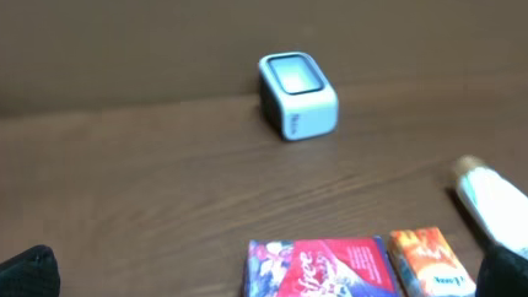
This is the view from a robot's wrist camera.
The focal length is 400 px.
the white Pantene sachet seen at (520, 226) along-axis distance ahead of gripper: 9.3 in.
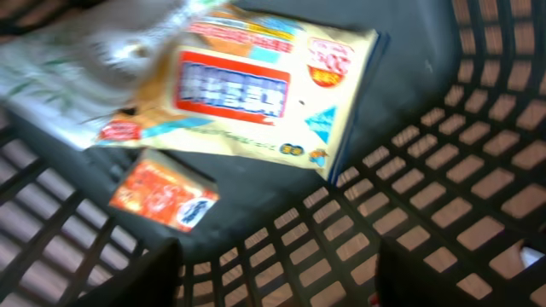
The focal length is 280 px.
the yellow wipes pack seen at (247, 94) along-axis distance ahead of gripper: 5.3 in.
